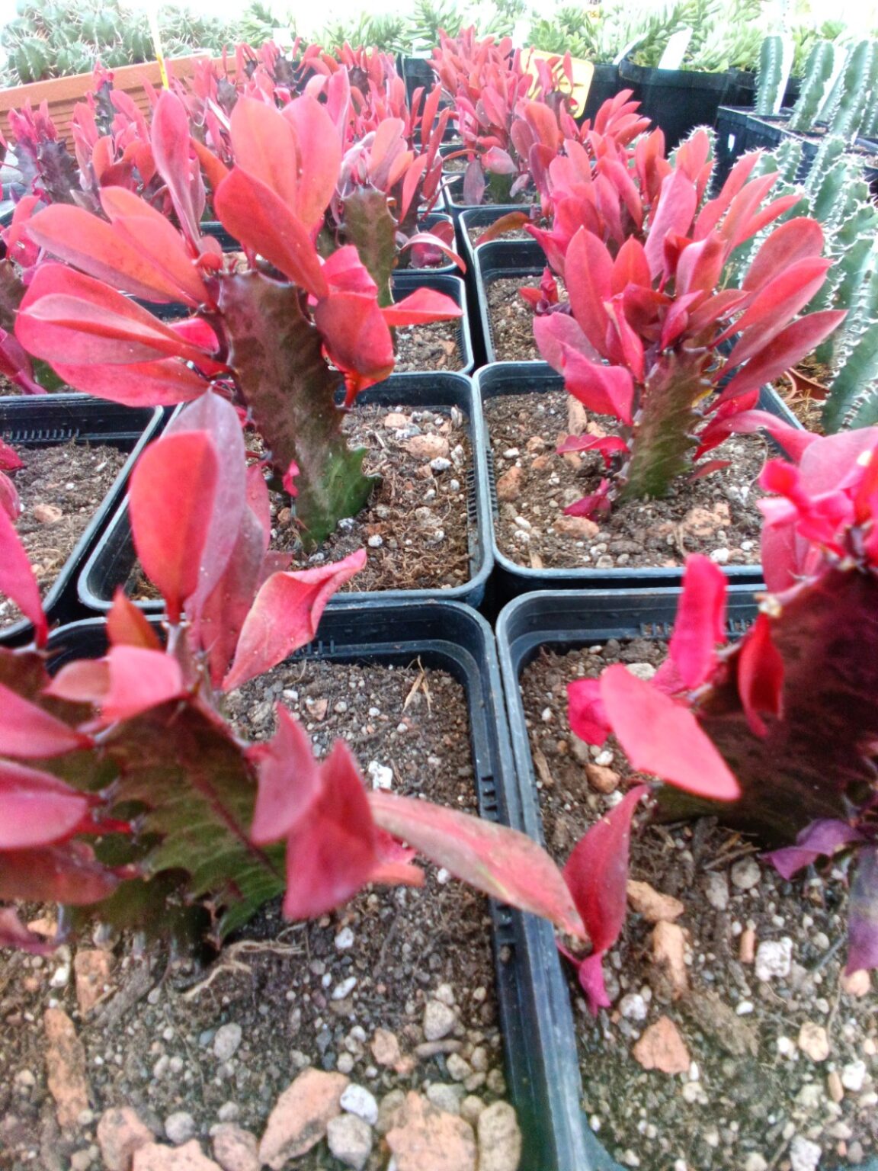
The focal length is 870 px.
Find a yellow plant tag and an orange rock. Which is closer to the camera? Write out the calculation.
Yellow plant tag: at (565, 85), depth ~ 43.9 cm
Orange rock: at (65, 1068), depth ~ 14.3 cm
Compare the depths: 14.3 < 43.9
Answer: orange rock
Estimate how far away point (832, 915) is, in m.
0.152
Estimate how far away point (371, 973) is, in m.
0.150
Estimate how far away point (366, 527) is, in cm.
22.4
